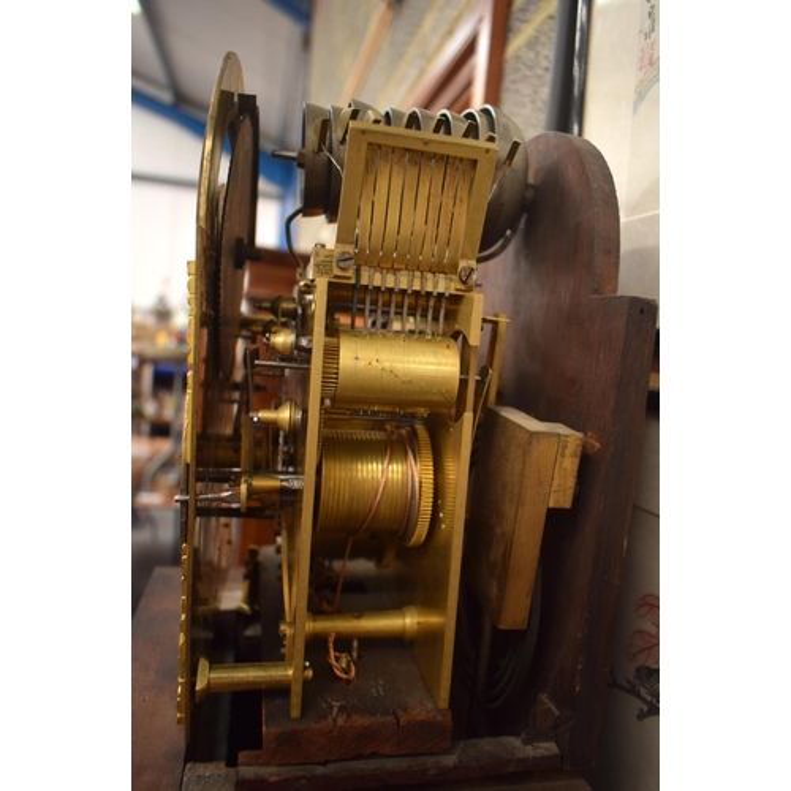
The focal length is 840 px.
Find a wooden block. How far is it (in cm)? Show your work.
Location: (511, 511)
Endpoints: (497, 627), (524, 413)
Size in the image = sqrt((524 - 497)^2 + (627 - 413)^2) = 216 px
Actual size: about 14.9 cm
Depth = focal length * actual size / size in the image = 840 * 14.9 / 216 = 57.9 cm
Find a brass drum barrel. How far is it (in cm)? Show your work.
Location: (391, 370)
Endpoints: (325, 369), (459, 374)
Size in the image = sqrt((459 - 325)^2 + (374 - 369)^2) = 134 px
Actual size: about 8.9 cm
Depth = focal length * actual size / size in the image = 840 * 8.9 / 134 = 55.8 cm
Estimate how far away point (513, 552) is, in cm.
57.2
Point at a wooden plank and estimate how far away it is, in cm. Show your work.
Location: (581, 394)
Endpoints: (571, 138), (576, 769)
Size in the image = sqrt((576 - 571)^2 + (769 - 138)^2) = 631 px
Actual size: about 43.4 cm
Depth = focal length * actual size / size in the image = 840 * 43.4 / 631 = 57.8 cm
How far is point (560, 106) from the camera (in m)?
0.73
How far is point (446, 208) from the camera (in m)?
0.56
